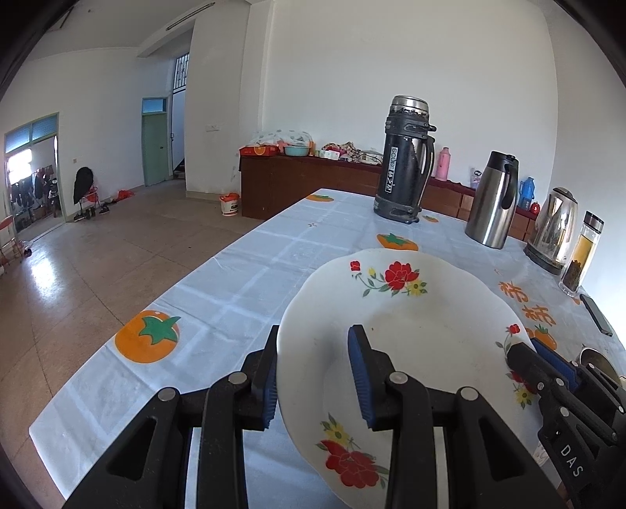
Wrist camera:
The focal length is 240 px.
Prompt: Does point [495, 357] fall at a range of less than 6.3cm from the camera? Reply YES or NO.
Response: NO

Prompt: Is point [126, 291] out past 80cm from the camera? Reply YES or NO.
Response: YES

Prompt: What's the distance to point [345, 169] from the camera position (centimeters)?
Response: The camera is 214.8cm from point [345, 169].

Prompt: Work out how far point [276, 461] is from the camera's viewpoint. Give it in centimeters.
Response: I'd estimate 12.8cm.

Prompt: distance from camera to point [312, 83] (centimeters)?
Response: 218.4cm or so.

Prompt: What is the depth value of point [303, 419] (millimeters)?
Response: Roughly 83mm from the viewpoint.

